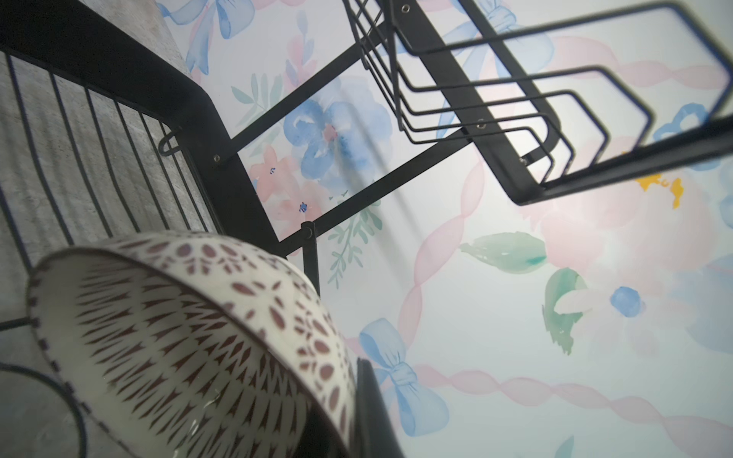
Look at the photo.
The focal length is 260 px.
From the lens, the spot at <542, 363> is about 28.9 centimetres away.
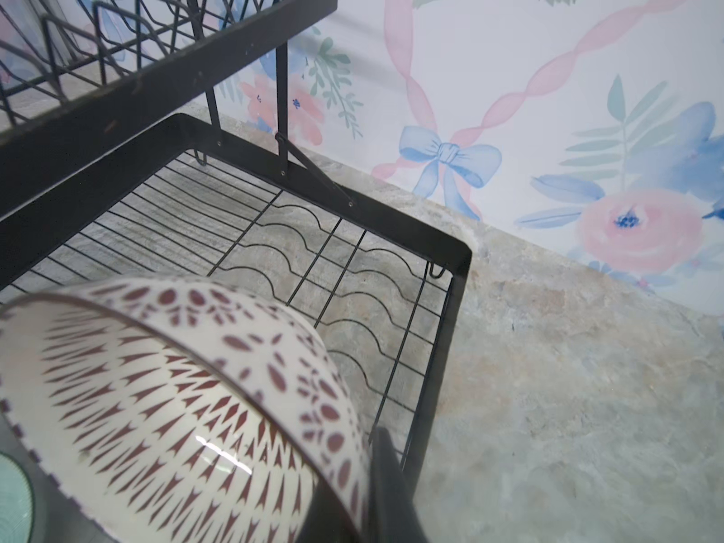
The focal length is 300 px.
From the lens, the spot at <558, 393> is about 34.8 centimetres away.
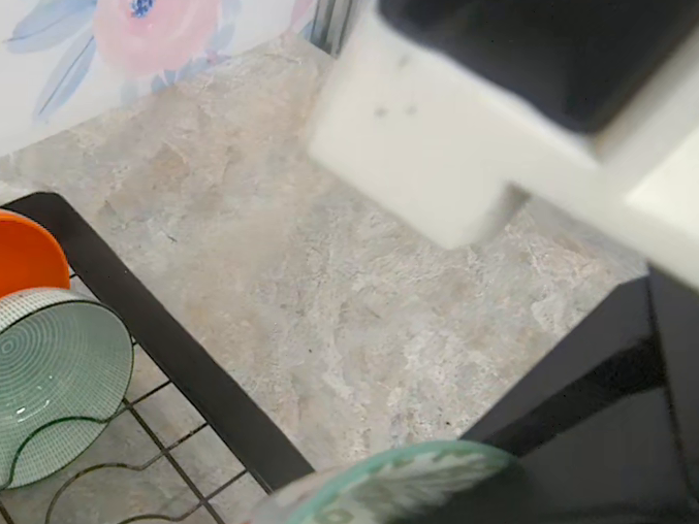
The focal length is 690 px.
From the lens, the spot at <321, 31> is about 80.5 centimetres away.
